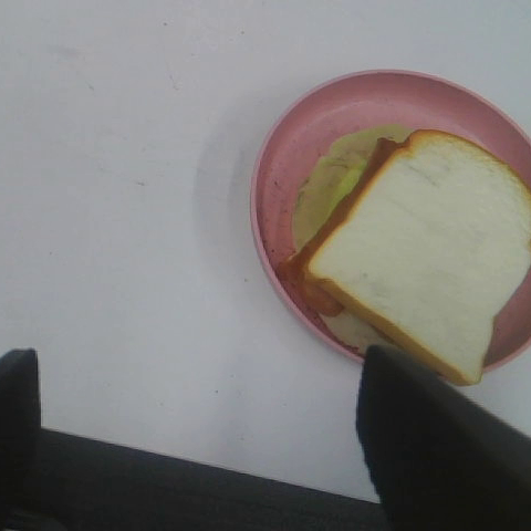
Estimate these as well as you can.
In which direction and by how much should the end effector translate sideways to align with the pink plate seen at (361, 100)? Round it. right by 12 cm
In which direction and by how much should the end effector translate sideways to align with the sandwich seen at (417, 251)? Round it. right by 13 cm
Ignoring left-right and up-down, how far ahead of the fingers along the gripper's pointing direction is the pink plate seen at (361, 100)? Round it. 29 cm
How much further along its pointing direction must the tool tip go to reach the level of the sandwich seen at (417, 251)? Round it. 20 cm
